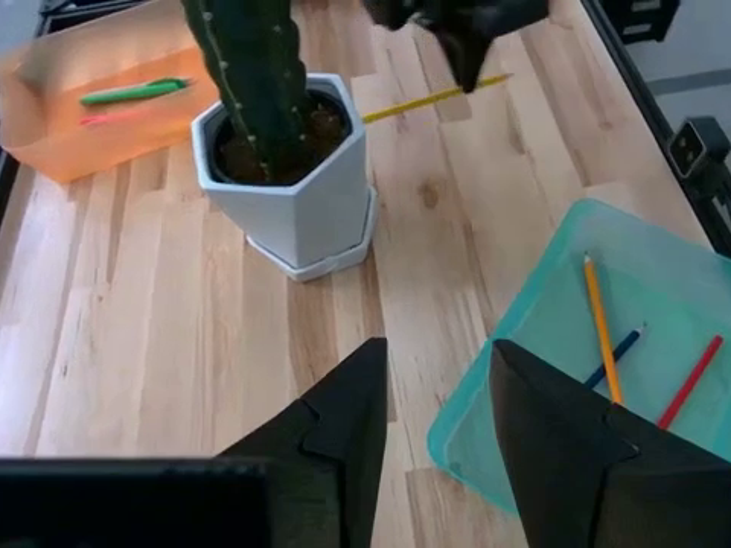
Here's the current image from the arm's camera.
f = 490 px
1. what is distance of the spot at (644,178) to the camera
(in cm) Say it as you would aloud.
Forty-nine centimetres.
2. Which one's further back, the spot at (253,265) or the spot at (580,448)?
The spot at (253,265).
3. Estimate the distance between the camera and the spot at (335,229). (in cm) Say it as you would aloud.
Forty-three centimetres.
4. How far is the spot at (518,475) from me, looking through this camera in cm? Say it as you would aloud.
Nine centimetres.
